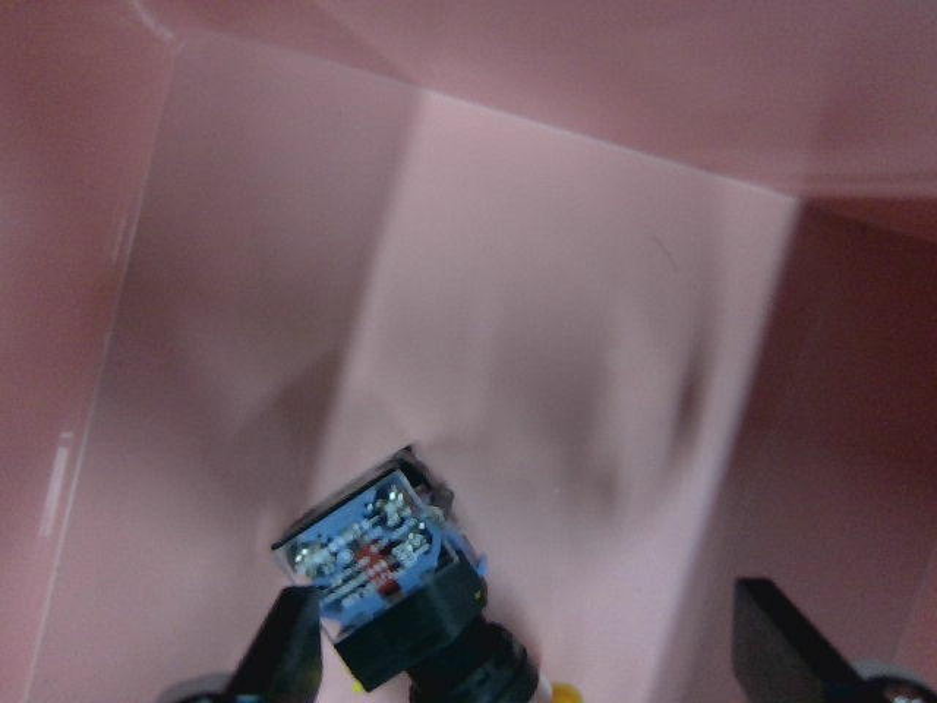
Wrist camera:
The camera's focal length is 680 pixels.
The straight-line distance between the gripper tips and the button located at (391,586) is 34 millimeters.
